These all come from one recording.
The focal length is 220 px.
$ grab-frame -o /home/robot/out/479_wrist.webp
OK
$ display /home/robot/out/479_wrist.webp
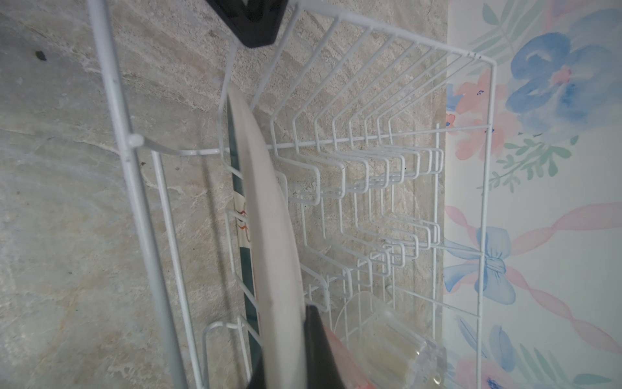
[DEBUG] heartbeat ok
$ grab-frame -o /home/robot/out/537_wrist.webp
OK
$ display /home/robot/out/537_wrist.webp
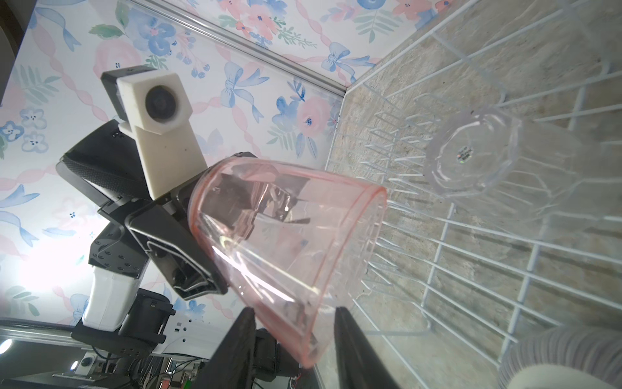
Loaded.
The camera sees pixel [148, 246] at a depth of 13.2 centimetres.
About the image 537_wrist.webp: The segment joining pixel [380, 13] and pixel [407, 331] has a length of 57.7 centimetres.
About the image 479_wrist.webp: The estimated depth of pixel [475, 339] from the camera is 47.6 centimetres.
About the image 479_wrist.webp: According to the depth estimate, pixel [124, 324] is 16.9 centimetres from the camera.
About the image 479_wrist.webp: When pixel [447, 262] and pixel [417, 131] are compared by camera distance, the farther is pixel [447, 262].
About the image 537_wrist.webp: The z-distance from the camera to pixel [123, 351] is 38.7 centimetres.
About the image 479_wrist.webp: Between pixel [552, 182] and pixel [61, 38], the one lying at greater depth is pixel [552, 182].
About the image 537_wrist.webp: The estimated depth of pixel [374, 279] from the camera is 38.0 centimetres.
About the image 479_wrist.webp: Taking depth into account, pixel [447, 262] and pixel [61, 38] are 65.5 centimetres apart.
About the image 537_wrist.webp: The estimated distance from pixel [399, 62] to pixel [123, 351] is 76.7 centimetres.
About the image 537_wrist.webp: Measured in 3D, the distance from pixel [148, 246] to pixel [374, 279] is 35.5 centimetres.
